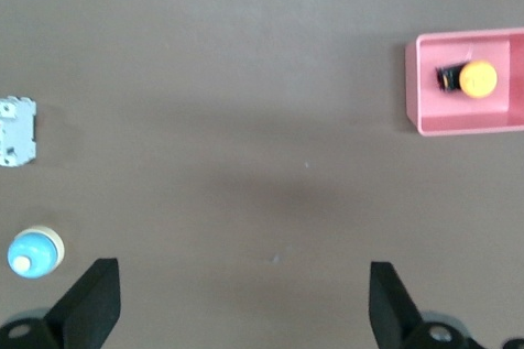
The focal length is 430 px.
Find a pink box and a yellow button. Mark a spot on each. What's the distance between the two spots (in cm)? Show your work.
Pink box: pixel (517, 52), depth ≈ 50.5 cm
Yellow button: pixel (478, 76), depth ≈ 44.5 cm
Offset across the image ≈ 8.4 cm
Depth offset = 50.5 - 44.5 = 6.0 cm
Distance = sqrt(offset across the image^2 + depth offset^2) = sqrt(8.4^2 + 6.0^2) = 10.3 cm
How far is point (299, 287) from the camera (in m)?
0.572
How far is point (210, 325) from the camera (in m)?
0.582
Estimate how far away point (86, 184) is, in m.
0.553
